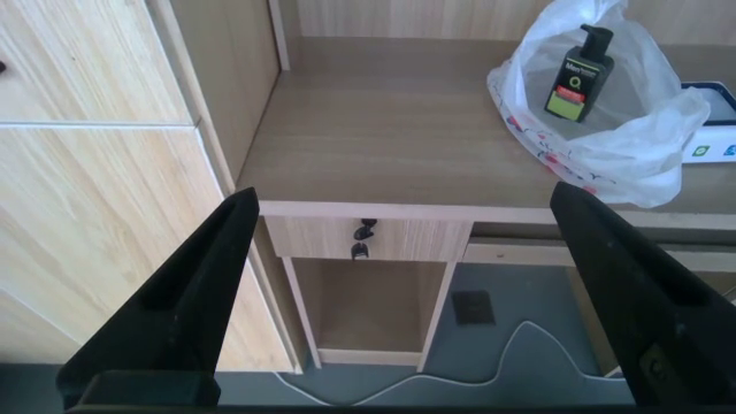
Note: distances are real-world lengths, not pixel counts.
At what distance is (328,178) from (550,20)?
1.295ft

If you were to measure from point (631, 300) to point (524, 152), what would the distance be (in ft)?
1.624

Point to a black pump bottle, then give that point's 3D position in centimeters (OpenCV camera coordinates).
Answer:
(576, 79), at (30.4, -20.5, 54.1)

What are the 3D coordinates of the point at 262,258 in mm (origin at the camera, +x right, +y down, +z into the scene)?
(-166, 60, 599)

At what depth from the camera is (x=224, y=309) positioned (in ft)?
0.337

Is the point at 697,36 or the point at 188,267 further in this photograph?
the point at 697,36

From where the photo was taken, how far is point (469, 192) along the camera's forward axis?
487mm

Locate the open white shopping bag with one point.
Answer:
(608, 127)

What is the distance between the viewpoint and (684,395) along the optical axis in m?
0.072

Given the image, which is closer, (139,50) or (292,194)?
(139,50)

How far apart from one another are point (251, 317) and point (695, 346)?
727 mm

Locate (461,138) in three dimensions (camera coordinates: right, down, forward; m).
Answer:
(0.140, -0.121, 0.556)

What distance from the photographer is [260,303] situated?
2.214 ft

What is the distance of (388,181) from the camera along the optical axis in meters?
0.500

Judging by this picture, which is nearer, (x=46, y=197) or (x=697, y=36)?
(x=46, y=197)

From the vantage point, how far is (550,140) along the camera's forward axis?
483 millimetres

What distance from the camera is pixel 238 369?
931mm

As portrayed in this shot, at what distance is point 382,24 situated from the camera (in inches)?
28.64

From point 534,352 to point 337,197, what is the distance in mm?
849
